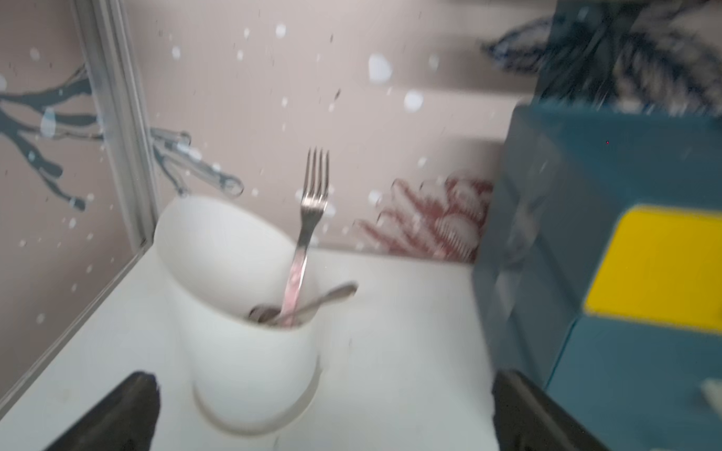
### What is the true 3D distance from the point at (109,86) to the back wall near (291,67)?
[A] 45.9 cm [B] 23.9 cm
[B] 23.9 cm

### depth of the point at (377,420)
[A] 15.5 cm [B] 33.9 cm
[B] 33.9 cm

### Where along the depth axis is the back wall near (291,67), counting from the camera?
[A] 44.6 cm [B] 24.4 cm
[A] 44.6 cm

